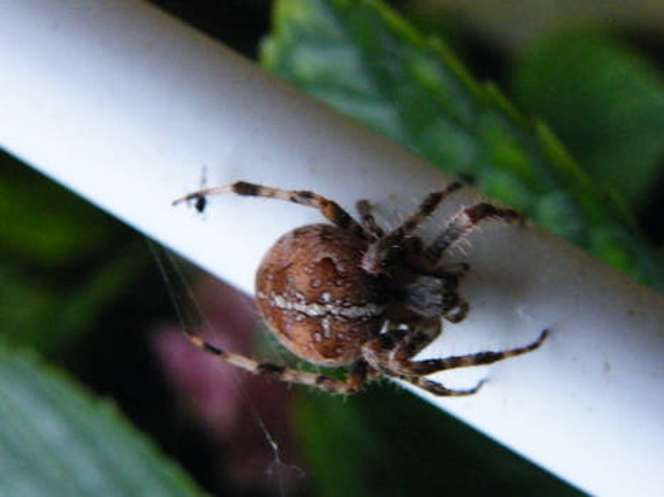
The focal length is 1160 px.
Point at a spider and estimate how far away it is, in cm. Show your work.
Location: (361, 293)
Edges: (174, 202), (546, 330)
Apparent size = √((546 - 174)² + (330 - 202)²) = 393 px
Real size ≈ 3.3 cm
Depth = focal length × real size / apparent size = 1160 × 3.3 / 393 = 9.7 cm
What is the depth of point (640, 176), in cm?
11.9
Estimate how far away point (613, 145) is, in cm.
12.2
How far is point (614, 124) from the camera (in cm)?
12.2
